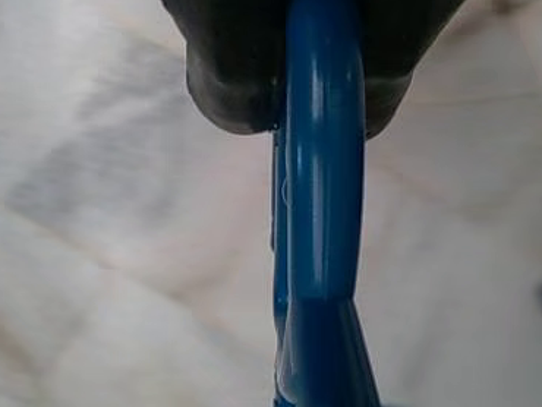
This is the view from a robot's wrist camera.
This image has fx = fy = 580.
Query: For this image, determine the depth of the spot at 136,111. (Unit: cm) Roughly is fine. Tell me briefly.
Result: In camera coordinates, the spot at 136,111 has a depth of 64 cm.
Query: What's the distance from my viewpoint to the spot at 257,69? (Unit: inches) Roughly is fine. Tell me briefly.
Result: Relative to the camera, the spot at 257,69 sits at a depth of 3 in.
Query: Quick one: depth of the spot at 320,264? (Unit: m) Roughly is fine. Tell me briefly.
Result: The spot at 320,264 lies at roughly 0.07 m from the camera.
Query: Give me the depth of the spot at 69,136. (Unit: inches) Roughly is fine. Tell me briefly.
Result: From where the picture was taken, the spot at 69,136 is about 26 in away.
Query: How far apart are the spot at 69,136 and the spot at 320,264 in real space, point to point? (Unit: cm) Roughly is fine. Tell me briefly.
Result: The Euclidean distance from the spot at 69,136 to the spot at 320,264 measures 63 cm.
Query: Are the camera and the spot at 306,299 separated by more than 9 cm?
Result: No
